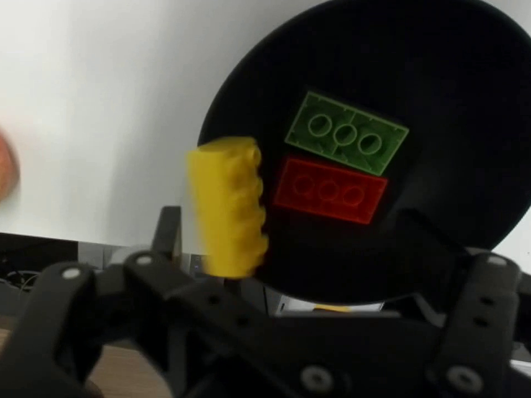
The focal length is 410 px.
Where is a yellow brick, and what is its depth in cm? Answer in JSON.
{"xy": [223, 162], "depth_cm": 18.8}
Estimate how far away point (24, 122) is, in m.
0.264
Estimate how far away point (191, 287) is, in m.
0.096
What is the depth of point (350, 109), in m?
0.228
